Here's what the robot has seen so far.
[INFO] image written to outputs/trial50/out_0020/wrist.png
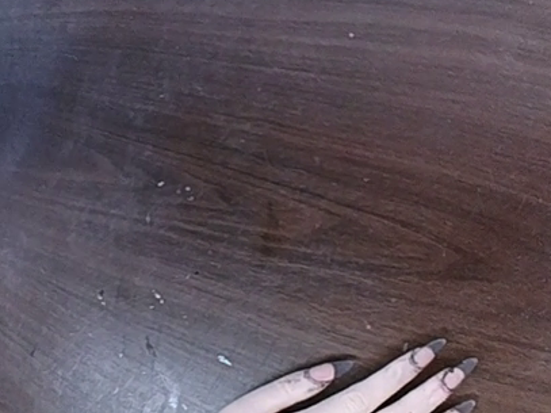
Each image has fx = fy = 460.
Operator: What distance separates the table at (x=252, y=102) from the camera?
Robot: ~30.0 cm.
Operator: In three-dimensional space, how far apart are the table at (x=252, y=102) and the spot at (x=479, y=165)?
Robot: ~15.0 cm.
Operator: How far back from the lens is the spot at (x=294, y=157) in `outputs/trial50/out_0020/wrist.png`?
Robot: ~28.1 cm.
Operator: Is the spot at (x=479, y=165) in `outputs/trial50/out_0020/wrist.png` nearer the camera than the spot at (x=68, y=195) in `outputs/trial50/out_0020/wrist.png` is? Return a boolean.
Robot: True
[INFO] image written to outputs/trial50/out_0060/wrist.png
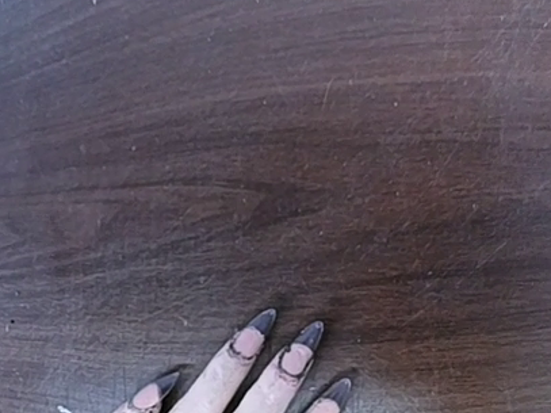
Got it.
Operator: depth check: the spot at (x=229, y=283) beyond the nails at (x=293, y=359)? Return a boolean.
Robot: True
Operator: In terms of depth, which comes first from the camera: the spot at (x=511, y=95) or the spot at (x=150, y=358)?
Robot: The spot at (x=511, y=95).
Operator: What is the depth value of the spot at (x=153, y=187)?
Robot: ~20.1 cm.
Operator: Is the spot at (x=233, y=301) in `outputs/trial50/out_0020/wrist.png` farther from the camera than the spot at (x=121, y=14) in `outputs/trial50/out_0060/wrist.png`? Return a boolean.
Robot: True
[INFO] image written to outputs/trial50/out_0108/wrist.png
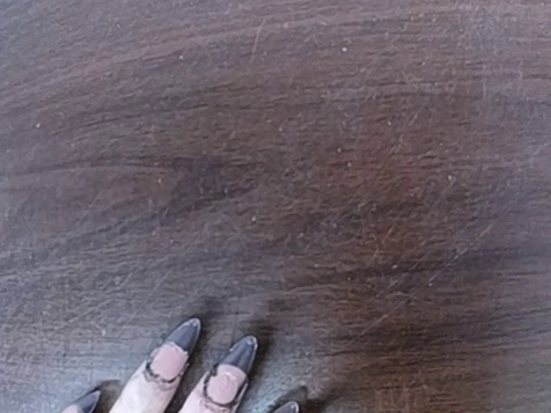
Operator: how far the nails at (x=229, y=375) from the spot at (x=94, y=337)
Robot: ~6.2 cm.
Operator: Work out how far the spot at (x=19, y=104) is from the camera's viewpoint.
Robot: ~16.7 cm.
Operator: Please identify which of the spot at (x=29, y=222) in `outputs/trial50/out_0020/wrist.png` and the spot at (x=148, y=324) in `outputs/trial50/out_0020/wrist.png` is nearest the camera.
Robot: The spot at (x=148, y=324) in `outputs/trial50/out_0020/wrist.png`.
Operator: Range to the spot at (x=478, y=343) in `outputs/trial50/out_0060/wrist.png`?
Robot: ~15.1 cm.
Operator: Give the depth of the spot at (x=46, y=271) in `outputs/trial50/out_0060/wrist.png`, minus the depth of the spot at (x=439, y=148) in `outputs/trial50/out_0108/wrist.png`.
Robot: 8.7 cm.
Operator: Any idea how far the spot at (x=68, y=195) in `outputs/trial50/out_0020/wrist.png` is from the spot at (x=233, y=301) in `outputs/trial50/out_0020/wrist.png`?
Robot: ~16.3 cm.
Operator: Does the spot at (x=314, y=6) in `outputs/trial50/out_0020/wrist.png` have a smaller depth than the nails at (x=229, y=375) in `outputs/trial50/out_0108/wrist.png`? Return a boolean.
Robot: False
